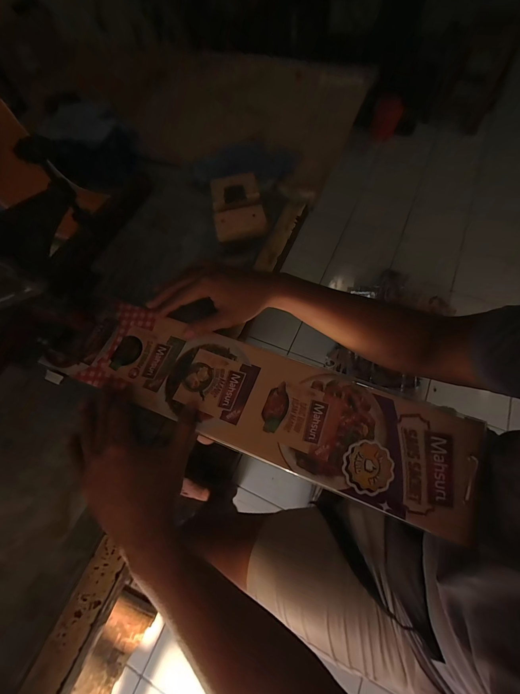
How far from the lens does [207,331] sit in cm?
40.4

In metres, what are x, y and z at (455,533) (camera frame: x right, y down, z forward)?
(0.190, 0.181, 0.290)

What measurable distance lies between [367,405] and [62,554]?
14.36 inches

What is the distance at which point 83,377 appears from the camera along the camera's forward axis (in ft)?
1.299

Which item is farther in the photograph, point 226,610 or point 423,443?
point 423,443

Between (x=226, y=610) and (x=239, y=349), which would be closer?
(x=226, y=610)

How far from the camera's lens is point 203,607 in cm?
27.8

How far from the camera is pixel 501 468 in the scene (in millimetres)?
286

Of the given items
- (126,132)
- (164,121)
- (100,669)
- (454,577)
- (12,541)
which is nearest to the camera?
(454,577)

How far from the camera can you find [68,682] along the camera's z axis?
10.81 inches

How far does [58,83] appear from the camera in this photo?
0.906m

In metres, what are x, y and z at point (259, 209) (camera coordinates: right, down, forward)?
(-0.001, -0.215, 0.467)

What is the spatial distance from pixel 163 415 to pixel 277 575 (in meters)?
0.342

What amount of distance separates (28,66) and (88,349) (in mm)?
974

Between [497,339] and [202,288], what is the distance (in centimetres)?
34.6

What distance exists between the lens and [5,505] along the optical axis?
0.336 metres

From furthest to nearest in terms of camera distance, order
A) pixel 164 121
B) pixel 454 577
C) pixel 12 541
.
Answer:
pixel 164 121
pixel 12 541
pixel 454 577

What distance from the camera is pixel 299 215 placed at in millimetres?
508

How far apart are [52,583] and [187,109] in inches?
37.89

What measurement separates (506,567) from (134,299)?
50.0cm

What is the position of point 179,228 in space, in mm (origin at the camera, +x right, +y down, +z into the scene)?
(-138, -204, 513)

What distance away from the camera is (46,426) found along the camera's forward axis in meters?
0.374

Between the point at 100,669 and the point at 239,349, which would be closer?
the point at 239,349
